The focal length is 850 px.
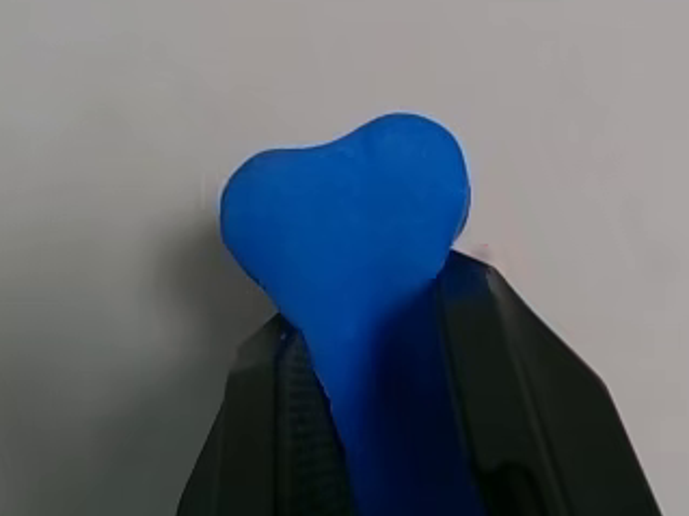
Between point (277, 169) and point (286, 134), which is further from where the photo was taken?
point (286, 134)

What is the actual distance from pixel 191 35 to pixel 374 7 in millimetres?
38

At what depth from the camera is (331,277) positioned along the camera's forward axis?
0.120 m

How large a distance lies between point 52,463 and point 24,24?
87mm

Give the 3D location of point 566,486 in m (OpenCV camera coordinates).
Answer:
(0.023, 0.023, 0.086)

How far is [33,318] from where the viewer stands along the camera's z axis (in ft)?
0.549

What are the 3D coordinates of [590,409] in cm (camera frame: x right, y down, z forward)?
(2.8, 1.7, 9.8)

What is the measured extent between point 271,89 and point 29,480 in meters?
0.091

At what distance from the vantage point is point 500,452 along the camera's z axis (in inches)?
3.54

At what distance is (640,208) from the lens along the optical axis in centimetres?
18.4

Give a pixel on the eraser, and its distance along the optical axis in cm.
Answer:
[357,232], 12.0 cm

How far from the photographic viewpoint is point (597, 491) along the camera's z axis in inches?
3.40

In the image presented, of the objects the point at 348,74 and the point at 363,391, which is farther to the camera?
the point at 348,74

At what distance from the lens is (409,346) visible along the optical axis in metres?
0.120

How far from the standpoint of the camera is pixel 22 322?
16.7 cm

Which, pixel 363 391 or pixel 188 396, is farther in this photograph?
pixel 188 396

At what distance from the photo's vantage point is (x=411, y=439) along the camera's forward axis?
120 mm

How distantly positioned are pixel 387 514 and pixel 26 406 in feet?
0.271
